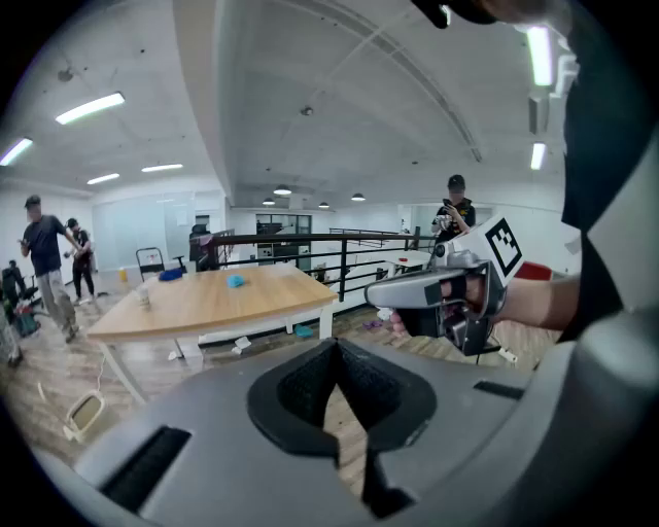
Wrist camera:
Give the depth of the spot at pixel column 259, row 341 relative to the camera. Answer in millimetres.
1417 mm
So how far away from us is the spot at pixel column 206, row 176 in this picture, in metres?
4.005 m
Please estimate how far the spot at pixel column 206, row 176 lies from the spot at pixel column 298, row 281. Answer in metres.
5.855 m
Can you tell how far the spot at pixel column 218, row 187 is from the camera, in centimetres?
436.6 cm
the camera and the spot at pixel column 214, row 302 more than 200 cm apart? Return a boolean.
false
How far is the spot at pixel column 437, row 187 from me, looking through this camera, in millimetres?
4791 mm
